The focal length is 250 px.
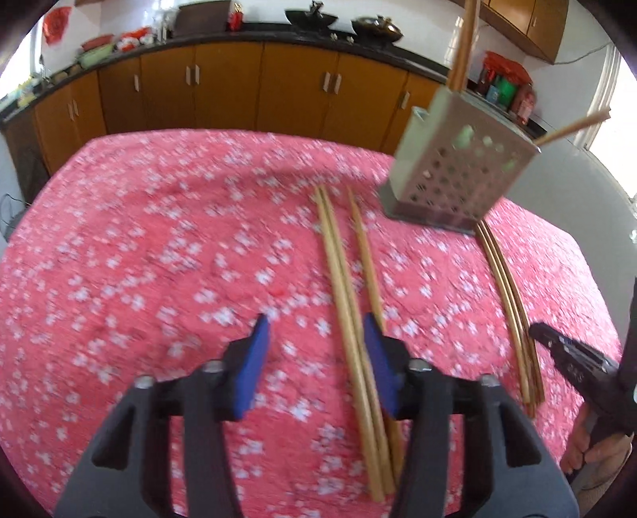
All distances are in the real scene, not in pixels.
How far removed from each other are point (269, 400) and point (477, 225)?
0.307 metres

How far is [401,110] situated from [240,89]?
0.887m

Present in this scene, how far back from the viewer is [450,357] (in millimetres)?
156

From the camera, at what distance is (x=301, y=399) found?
0.126m

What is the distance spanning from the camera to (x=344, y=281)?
17.8 cm

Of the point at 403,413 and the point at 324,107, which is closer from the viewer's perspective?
the point at 403,413

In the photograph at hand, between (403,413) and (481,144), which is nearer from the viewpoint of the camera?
(403,413)

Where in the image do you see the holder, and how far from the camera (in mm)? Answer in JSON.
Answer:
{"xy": [457, 175], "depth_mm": 193}

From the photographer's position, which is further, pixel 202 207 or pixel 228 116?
pixel 228 116

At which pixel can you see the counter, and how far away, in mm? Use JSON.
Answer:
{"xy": [159, 259], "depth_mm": 158}

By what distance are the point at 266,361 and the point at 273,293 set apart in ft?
0.154

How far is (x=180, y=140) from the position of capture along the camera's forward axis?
0.262m

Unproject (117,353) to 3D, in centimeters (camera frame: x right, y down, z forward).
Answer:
(-12.9, 6.0, 11.0)

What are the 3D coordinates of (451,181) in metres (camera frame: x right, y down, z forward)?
(0.128, -0.076, 0.199)

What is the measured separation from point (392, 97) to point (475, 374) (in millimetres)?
1364

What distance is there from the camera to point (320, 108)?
1143 mm

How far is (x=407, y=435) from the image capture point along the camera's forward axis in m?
0.118

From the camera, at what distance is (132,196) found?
18.9 cm

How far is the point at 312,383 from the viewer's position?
13.3 centimetres
